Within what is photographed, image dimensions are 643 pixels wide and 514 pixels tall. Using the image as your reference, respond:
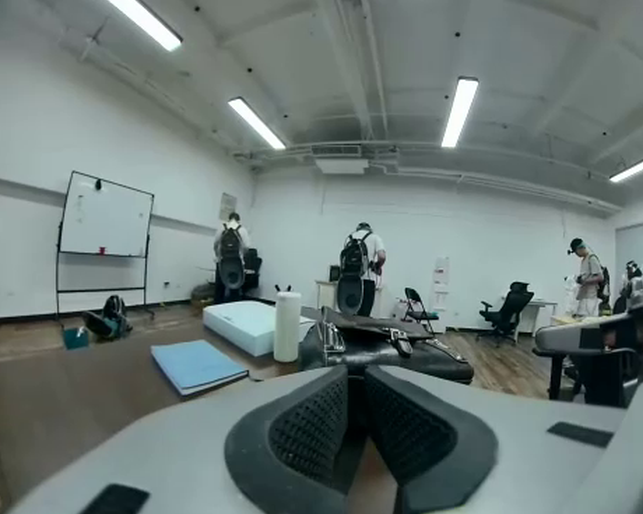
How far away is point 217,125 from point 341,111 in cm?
220.5

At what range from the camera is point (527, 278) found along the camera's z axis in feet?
9.630

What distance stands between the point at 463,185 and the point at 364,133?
220.3 cm

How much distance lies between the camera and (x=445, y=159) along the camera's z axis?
11.419 feet

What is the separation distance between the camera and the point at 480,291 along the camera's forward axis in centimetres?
328.3

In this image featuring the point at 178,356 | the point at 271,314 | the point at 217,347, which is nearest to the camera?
the point at 178,356

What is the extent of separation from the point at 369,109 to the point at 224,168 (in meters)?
3.071

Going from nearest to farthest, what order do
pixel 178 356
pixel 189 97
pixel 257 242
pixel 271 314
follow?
pixel 178 356 → pixel 271 314 → pixel 189 97 → pixel 257 242

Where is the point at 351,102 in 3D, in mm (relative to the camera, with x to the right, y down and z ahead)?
(402, -2466, 2920)

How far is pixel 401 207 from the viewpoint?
3918mm

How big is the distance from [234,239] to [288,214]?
6.487 feet

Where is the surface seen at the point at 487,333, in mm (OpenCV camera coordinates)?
(3055, 1444, 3072)

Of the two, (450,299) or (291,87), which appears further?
(450,299)

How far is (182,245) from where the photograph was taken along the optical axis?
3545 millimetres

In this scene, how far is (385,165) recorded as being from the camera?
360.2cm

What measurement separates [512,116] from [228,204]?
18.629 feet

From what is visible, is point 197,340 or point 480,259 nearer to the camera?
point 197,340

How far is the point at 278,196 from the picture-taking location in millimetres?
4871

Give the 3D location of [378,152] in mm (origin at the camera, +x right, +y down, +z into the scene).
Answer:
(992, -1931, 3562)

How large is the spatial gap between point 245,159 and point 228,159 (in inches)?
15.28

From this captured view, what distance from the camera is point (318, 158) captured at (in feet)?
12.363

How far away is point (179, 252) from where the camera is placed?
11.508 feet

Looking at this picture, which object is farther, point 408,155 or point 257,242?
point 257,242
